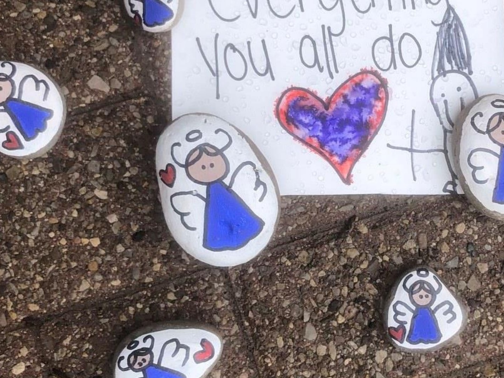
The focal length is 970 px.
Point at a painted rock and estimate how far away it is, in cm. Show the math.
Pixel: (215, 190)
Endpoints: (184, 117), (246, 261)
Size in pixels = √((246 − 184)² + (261 − 117)²) = 157 px
Real size ≈ 9.8 cm
Distance = focal length × real size / size in pixels = 970 × 9.8 / 157 = 60.5 cm
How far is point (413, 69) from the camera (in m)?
0.638
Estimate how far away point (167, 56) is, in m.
0.622
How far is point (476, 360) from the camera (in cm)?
64.1
